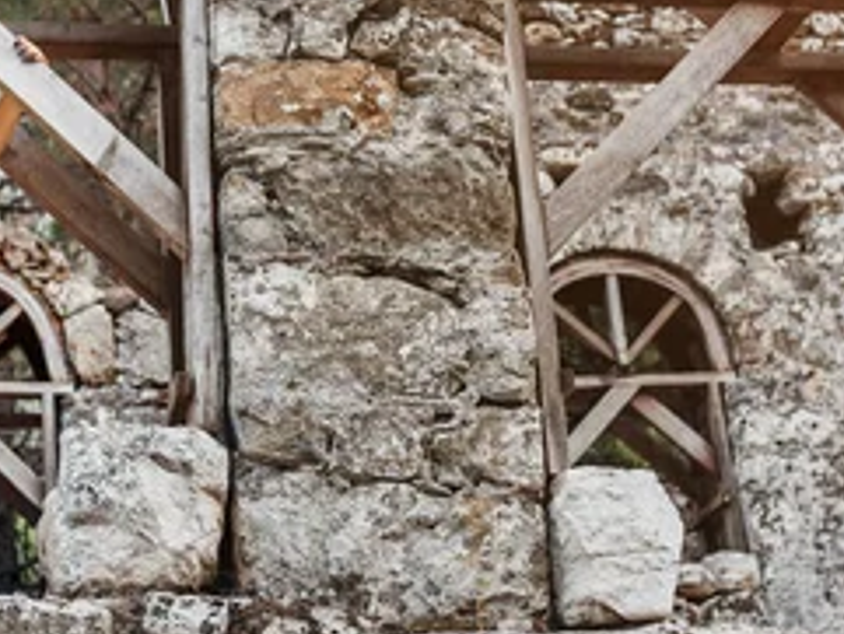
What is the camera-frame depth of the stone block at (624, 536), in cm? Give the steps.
Opposite edges: (616, 467), (616, 626)
True size across the view ≈ 33.6 cm
Apparent size = 626 - 467 = 159 px
Focal length ≈ 1830 px
Distance from the camera = focal length × true size / apparent size = 1830 × 33.6 / 159 = 386.7 cm
